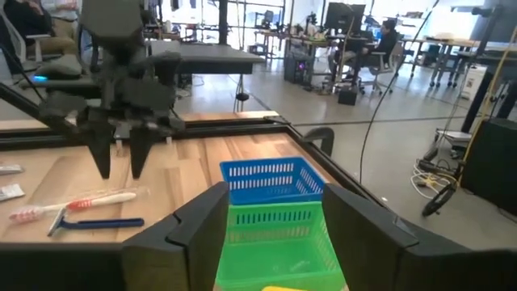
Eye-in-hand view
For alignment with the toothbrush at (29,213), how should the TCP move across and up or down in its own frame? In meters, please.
left: 0.328 m, then down: 0.160 m
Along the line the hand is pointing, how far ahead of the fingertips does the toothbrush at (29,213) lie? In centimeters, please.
21.1 cm
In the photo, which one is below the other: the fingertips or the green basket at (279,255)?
the green basket at (279,255)
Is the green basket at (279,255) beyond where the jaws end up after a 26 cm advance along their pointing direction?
no
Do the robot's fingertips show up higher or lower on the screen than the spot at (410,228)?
higher
